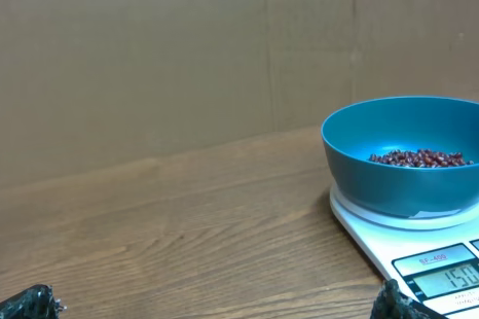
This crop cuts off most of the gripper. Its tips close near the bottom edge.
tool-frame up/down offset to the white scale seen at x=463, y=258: 4.1 inches down
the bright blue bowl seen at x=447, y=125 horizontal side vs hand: right
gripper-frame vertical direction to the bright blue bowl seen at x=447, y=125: down
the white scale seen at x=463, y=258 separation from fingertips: 10.8 inches
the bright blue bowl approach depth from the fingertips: 11.1 inches
